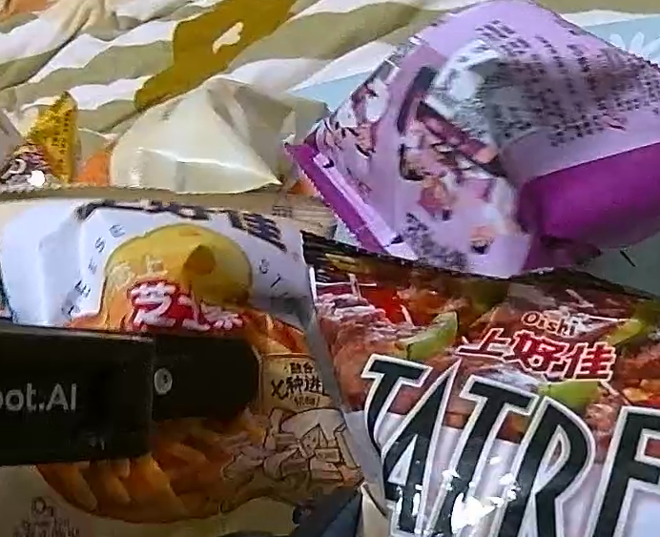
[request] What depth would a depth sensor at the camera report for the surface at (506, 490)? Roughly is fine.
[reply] 0.10 m
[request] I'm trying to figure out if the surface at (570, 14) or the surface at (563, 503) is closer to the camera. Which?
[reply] The surface at (563, 503)
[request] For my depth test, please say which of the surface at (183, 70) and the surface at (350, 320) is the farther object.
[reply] The surface at (183, 70)
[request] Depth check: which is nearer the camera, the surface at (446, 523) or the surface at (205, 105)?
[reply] The surface at (446, 523)
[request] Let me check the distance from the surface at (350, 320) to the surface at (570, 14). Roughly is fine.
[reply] 0.60 m
